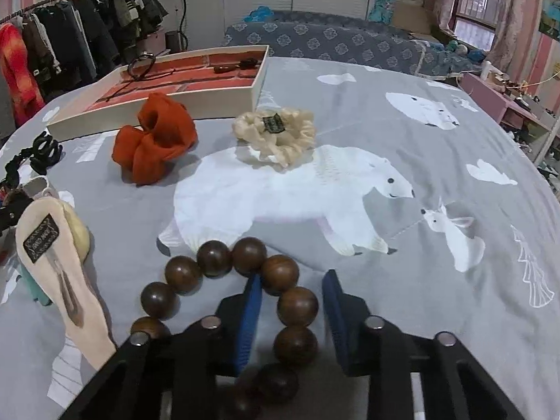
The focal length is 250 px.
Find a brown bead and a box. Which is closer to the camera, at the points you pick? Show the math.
Brown bead: pixel (250, 250), depth ≈ 12.3 cm
Box: pixel (232, 99), depth ≈ 22.6 cm
Compare the depths: 12.3 < 22.6
Closer: brown bead
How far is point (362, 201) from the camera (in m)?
0.17
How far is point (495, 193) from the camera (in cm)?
17.9
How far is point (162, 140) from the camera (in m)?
0.15
